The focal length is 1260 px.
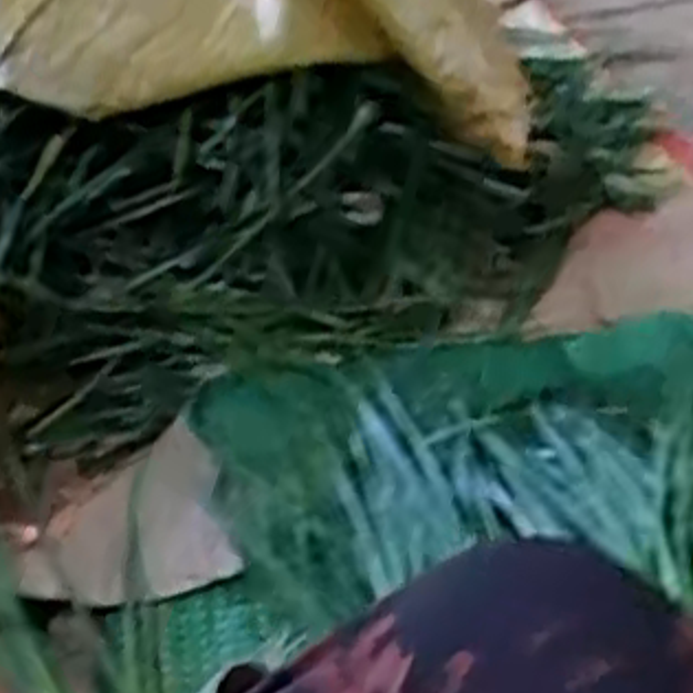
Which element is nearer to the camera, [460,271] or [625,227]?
[460,271]

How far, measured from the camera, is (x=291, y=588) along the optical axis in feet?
2.893

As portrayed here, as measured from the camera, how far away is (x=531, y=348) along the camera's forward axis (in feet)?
3.642

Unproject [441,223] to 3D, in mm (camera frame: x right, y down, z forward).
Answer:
(80, -104, 1118)

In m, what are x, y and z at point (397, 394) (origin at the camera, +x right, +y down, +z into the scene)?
(0.038, 0.037, 0.971)

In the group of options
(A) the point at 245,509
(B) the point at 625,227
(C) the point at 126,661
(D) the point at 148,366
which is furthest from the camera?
(B) the point at 625,227

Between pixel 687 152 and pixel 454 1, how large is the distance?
444 millimetres

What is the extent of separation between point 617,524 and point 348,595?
0.186m

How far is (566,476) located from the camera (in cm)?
92.2

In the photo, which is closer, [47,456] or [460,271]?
[47,456]

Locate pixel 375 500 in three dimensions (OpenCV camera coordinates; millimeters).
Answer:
(20, 109, 891)

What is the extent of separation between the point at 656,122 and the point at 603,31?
0.215 metres

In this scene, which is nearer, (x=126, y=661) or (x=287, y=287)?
(x=126, y=661)

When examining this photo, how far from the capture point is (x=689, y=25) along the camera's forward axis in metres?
1.805

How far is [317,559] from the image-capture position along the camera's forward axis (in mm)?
894

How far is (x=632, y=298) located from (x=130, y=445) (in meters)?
0.470

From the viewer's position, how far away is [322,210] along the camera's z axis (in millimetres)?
1062

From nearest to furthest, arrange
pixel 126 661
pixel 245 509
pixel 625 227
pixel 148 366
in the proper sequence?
pixel 126 661
pixel 245 509
pixel 148 366
pixel 625 227

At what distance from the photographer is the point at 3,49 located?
3.650ft

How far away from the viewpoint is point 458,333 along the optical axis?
3.655ft

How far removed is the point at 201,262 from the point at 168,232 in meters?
0.044

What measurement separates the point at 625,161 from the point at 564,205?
0.146 meters

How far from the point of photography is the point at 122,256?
1.092 meters
